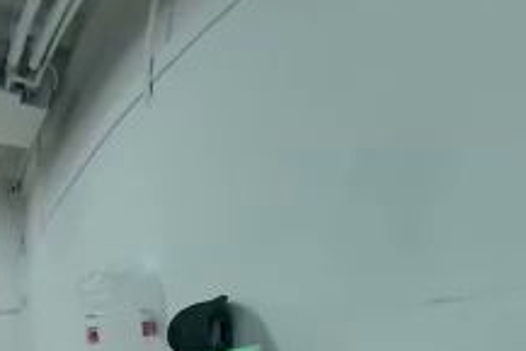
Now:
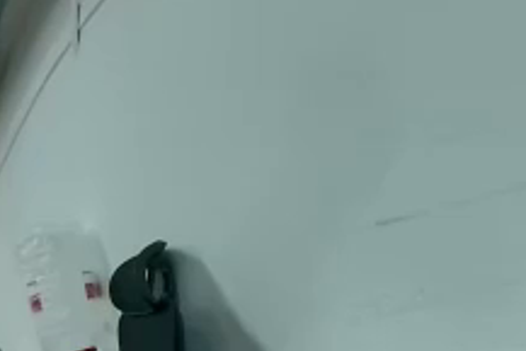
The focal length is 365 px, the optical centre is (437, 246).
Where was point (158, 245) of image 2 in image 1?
[221, 299]
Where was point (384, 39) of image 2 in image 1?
[442, 134]
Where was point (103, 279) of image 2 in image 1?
[160, 320]
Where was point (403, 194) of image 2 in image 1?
[454, 278]
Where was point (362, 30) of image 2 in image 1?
[422, 123]
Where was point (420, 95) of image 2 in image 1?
[473, 188]
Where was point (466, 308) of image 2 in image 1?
out of view
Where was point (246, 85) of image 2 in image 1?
[312, 162]
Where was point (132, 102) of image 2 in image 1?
[201, 161]
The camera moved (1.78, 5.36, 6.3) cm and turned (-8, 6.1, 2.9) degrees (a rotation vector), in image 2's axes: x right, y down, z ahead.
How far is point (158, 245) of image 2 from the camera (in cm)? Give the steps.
In image 1: (221, 299)
Lens distortion: too large to triangulate
Depth by eye ≈ 76.6 cm
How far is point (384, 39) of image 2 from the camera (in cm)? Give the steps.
In image 1: (442, 134)
Lens distortion: too large to triangulate
Depth by eye ≈ 59.9 cm
